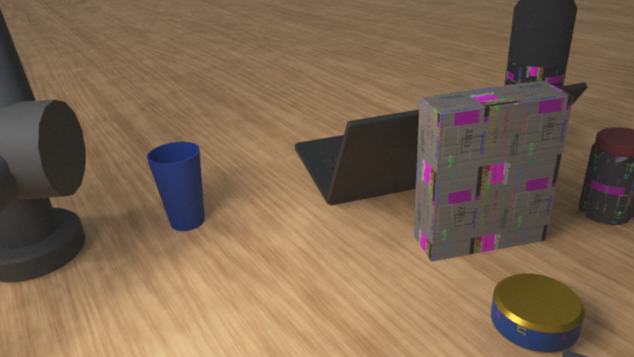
between the can at pixel (537, 312) and the cup at pixel (179, 183) which is further from camera
The cup
Compute the depth difference, the surface at (318, 119) minus the jar at pixel (616, 175). [cm]
41.6 cm
What distance is the box at pixel (488, 167) from the camera at, in cm?
58.2 cm
Estimate the camera's range to the surface at (543, 333). [cm]
48.2 cm
distance from camera to the surface at (630, 215), in cm?
66.5 cm
Is the camera more than 30 cm away from the surface at (512, 241)? Return a boolean.
True
